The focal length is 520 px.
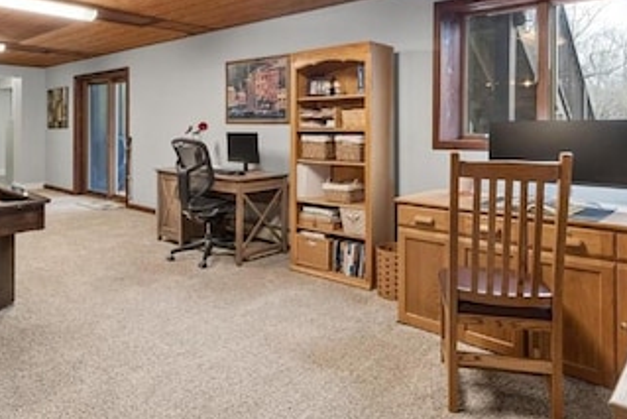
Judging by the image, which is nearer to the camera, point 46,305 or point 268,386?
point 268,386

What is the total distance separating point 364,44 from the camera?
381 centimetres

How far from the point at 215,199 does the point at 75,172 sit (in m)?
4.51

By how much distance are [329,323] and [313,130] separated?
1672mm

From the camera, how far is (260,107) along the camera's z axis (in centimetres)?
528

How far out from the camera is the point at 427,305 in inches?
126

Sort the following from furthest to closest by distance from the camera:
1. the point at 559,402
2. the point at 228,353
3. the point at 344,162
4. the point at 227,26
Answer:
the point at 227,26 → the point at 344,162 → the point at 228,353 → the point at 559,402

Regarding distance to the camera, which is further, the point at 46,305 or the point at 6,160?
the point at 6,160

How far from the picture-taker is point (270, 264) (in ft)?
15.3

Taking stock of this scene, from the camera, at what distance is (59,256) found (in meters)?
4.73

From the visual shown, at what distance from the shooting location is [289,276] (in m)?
4.33

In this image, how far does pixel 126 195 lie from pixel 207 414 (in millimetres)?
5670

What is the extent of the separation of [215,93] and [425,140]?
279cm

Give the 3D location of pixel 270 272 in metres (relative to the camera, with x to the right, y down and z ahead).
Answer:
(-0.37, 0.48, 4.41)

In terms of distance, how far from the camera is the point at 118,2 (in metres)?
4.26

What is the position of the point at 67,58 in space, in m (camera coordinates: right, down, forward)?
(-3.81, -2.35, 7.63)

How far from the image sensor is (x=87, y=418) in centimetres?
226

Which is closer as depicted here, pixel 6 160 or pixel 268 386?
pixel 268 386

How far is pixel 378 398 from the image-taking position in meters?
2.47

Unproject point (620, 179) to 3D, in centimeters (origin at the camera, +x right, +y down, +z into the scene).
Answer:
(156, -17, 272)

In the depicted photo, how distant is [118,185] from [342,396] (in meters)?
6.36

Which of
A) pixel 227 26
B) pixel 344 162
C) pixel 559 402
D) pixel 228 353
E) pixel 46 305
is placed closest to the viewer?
pixel 559 402

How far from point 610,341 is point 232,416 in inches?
68.6
